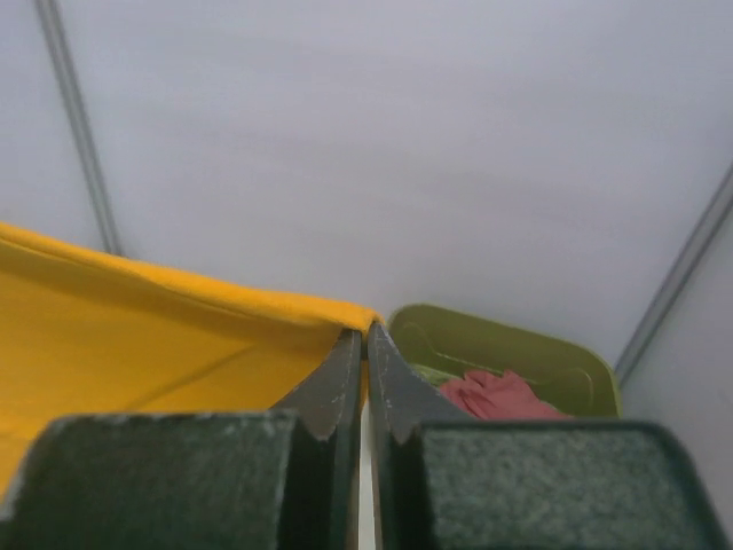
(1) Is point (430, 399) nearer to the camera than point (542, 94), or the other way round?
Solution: point (430, 399)
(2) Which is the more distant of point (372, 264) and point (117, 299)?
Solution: point (372, 264)
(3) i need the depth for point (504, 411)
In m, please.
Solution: about 0.801 m
